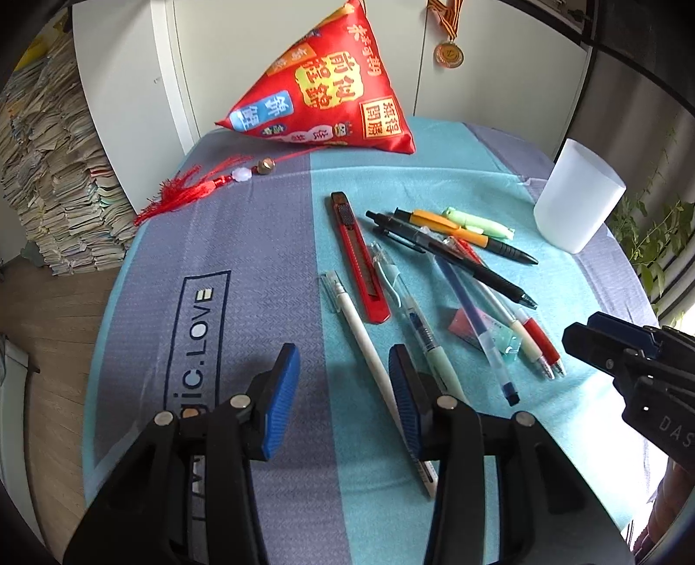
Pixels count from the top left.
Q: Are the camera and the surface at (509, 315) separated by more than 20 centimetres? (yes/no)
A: No.
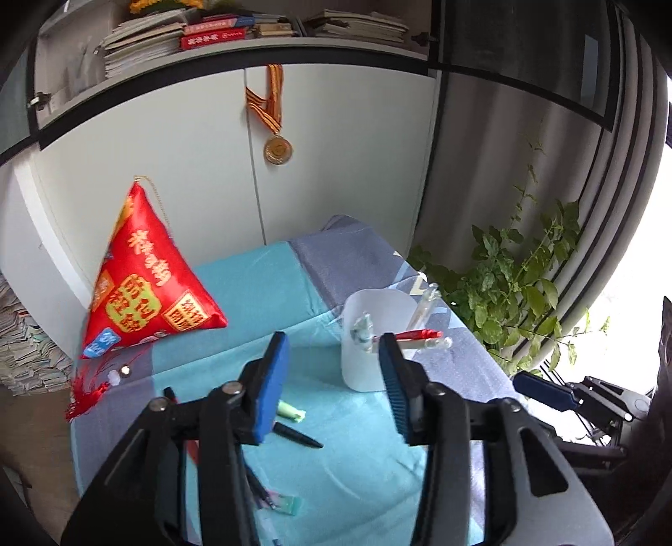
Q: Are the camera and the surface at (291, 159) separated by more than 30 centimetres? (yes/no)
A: Yes.
